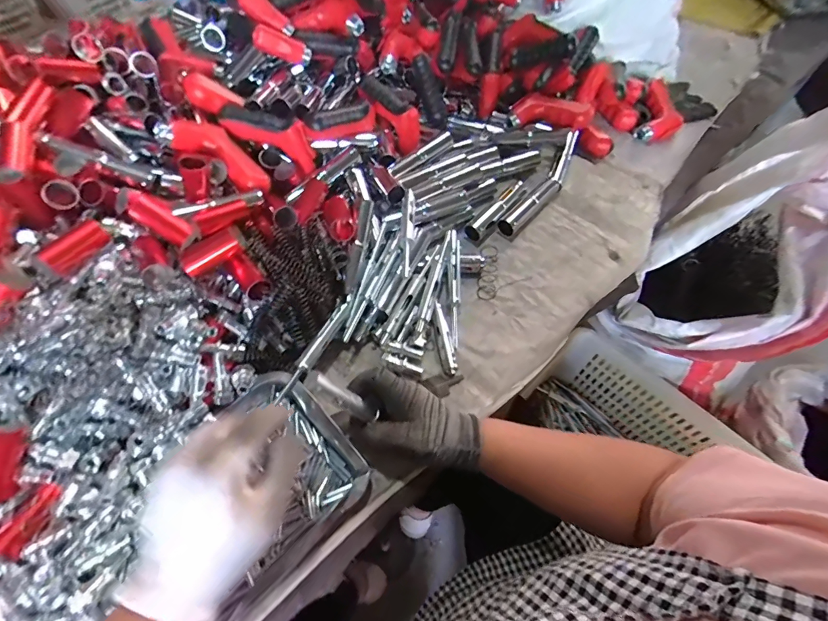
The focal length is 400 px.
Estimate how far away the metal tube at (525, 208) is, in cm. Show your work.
Endpoints: (501, 234), (556, 181)
Physical size ≈ 11.4 cm
Size in pixels = √((556 - 501)² + (234 - 181)²) = 76 px
Depth = focal length × physical size / size in pixels = 400 × 11.4 / 76 = 60.0 cm
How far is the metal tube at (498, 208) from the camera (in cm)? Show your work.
Endpoints: (467, 237), (525, 182)
Physical size ≈ 11.8 cm
Size in pixels = √((525 - 467)² + (237 - 182)²) = 80 px
Depth = focal length × physical size / size in pixels = 400 × 11.8 / 80 = 59.0 cm
